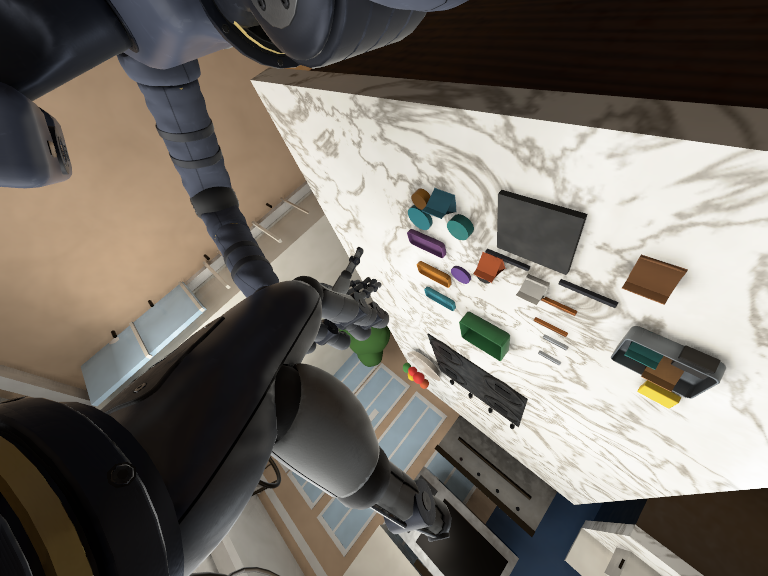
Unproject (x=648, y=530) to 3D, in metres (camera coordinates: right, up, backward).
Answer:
(1.502, -1.377, -1.770)

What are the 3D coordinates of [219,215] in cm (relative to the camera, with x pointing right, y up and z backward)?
(-33.7, 14.9, -63.9)

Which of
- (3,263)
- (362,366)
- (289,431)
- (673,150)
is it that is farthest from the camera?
(362,366)

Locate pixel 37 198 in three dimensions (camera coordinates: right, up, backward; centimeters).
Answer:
(-206.2, 53.3, -185.5)

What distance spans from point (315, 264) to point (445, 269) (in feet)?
7.544

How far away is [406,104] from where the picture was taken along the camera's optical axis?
0.548 m

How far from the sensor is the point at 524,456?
2.088 m

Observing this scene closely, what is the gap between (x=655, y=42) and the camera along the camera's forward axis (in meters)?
0.527

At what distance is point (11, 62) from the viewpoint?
24.4cm

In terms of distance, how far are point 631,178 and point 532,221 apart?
0.510ft

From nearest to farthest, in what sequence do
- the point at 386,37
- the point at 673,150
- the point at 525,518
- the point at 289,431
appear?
1. the point at 289,431
2. the point at 386,37
3. the point at 673,150
4. the point at 525,518

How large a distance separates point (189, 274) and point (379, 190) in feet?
8.158

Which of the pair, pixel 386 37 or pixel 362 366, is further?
pixel 362 366

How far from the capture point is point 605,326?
617 mm

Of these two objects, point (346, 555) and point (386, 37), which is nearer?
point (386, 37)

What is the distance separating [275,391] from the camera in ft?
0.293

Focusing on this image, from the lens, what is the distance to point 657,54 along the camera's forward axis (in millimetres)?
507

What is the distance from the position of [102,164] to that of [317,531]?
3.744m

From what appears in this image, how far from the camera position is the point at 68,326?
7.332 ft

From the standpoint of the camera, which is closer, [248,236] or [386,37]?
[386,37]

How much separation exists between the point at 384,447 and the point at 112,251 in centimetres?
313.3

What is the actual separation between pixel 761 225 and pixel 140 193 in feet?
9.451

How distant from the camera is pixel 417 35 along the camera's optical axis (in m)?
0.852
